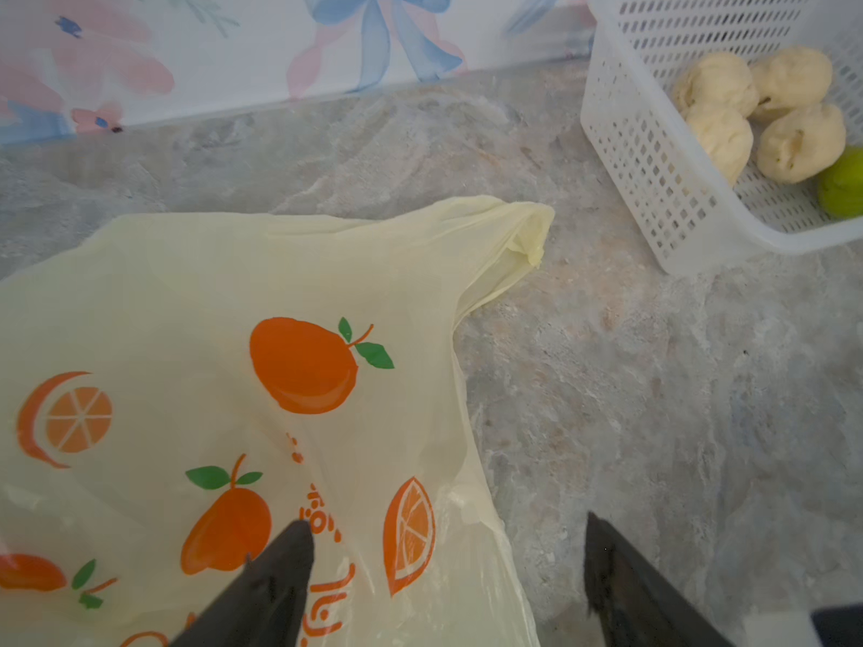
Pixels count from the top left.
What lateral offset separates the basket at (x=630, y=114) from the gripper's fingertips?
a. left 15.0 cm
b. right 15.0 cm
b
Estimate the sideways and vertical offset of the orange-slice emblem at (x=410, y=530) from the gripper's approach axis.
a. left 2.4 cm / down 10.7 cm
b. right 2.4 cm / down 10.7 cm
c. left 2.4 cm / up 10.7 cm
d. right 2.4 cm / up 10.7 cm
a
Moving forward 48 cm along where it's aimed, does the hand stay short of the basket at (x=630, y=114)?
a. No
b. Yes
a
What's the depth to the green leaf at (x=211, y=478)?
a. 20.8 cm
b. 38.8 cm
a
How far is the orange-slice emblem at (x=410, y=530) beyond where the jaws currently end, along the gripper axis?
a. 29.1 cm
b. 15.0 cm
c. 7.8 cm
c
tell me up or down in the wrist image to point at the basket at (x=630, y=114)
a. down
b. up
b
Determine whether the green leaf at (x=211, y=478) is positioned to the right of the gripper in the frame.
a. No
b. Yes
a
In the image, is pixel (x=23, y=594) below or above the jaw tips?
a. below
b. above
a
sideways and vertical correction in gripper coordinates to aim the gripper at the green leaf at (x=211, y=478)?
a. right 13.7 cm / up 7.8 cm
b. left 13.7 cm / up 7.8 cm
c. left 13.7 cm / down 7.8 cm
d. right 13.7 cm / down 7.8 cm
c
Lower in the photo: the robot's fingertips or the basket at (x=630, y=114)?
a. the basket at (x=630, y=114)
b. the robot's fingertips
b
